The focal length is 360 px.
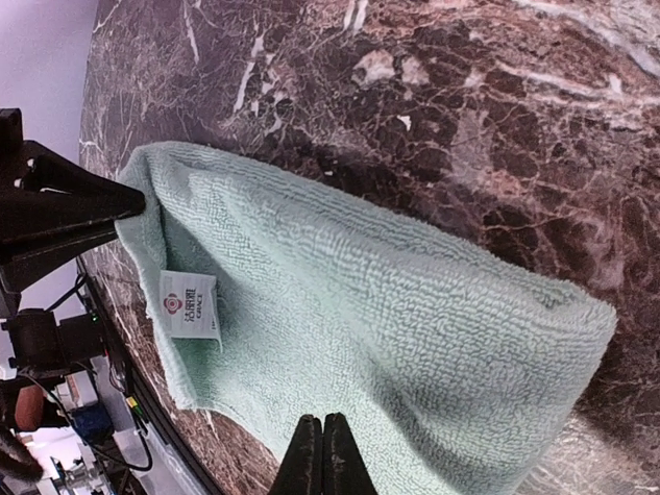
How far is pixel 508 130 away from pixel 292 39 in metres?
0.09

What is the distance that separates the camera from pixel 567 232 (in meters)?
0.08

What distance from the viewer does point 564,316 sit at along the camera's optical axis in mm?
64

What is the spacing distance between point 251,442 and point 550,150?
222mm

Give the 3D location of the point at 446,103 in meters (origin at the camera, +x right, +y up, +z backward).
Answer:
(0.034, 0.042, -0.095)

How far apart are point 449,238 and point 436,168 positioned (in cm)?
2.1

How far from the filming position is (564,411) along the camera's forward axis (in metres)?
0.06

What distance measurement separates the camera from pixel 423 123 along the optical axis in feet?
0.33

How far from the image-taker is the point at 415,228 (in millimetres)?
100

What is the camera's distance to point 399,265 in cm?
8.2

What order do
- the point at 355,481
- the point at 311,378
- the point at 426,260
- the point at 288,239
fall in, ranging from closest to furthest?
the point at 355,481, the point at 426,260, the point at 288,239, the point at 311,378

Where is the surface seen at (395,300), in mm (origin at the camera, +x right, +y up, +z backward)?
(15, -12, -83)

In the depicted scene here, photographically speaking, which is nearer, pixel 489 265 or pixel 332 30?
pixel 489 265

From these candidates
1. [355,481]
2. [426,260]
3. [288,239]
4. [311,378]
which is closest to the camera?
[355,481]

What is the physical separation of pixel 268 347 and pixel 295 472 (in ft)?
0.27

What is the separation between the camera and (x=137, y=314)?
1.023 ft

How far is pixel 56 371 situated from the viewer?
34.0 cm

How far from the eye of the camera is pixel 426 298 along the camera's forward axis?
3.06 inches

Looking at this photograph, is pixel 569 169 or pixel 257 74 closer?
pixel 569 169

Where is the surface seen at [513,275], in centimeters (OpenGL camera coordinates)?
(4.7, -0.7, -8.2)

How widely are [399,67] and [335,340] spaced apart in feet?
0.30

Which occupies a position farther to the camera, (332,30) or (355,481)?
(332,30)

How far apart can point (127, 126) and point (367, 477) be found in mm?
313
